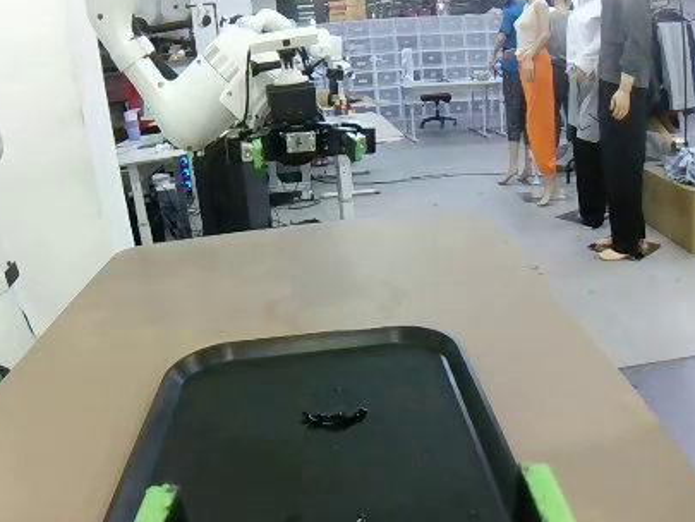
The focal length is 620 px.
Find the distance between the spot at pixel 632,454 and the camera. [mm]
388mm
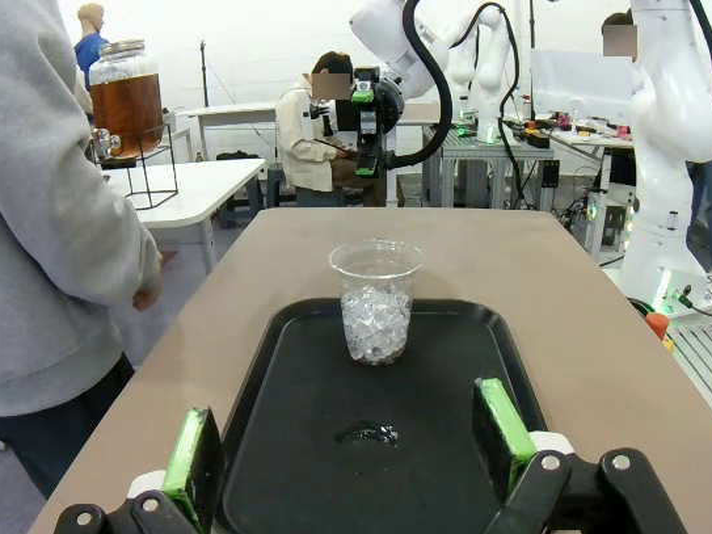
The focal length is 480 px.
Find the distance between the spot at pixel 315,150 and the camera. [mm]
2378mm
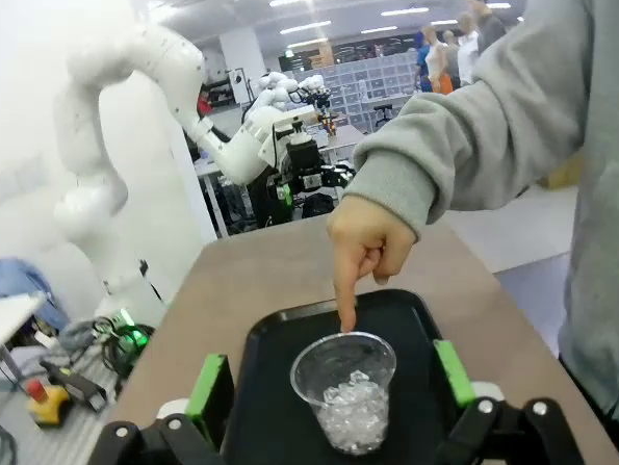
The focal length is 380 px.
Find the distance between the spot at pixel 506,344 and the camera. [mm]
413mm
